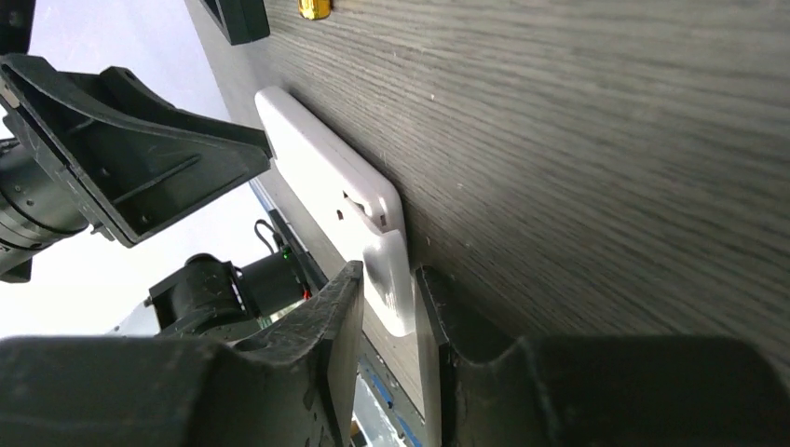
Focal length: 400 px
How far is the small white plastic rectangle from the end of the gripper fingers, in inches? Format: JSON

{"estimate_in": 1.3}

